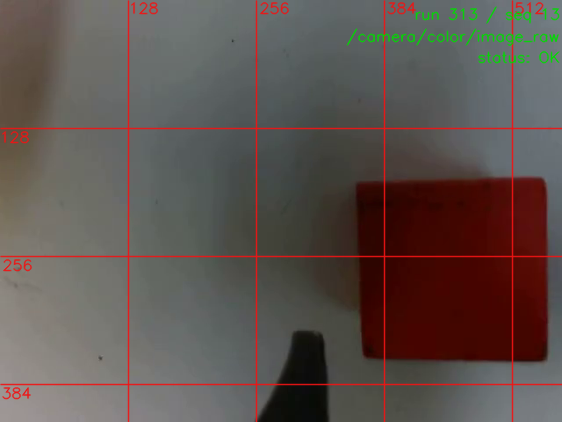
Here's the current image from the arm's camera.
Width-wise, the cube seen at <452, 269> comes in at five centimetres.
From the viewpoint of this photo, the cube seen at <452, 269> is fifteen centimetres away.
